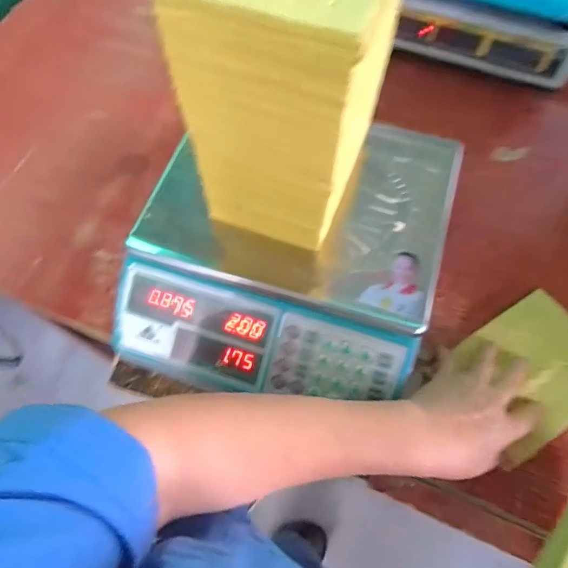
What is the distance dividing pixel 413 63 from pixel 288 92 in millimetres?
473

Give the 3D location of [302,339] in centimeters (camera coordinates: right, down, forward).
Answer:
(1.7, 5.3, 39.7)

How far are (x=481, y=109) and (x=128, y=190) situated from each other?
1.711 ft

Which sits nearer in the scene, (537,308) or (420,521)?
(537,308)

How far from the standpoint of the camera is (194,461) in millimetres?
265

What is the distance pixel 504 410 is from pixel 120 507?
333 millimetres

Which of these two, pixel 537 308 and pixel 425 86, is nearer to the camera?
pixel 537 308

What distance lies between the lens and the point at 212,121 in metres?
0.308

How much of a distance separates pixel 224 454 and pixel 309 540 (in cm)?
100.7

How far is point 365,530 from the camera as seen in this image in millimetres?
1135

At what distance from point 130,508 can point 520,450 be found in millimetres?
367

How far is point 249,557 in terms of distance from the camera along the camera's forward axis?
242mm

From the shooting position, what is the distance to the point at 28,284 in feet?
1.722

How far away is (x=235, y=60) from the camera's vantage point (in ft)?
0.838

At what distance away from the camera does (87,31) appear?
0.707 metres

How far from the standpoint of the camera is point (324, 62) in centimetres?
23.1

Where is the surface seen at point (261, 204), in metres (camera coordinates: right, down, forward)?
(-0.020, -0.071, 0.371)

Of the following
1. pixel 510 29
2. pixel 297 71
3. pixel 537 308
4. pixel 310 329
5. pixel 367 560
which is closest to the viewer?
pixel 297 71

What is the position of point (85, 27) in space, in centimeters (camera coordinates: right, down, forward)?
(-33.8, -43.7, 70.9)

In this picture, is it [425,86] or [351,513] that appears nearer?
[425,86]

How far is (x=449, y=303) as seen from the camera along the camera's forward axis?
1.591ft

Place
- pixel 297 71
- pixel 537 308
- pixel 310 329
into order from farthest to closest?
1. pixel 537 308
2. pixel 310 329
3. pixel 297 71

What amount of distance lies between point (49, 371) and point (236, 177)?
1286mm
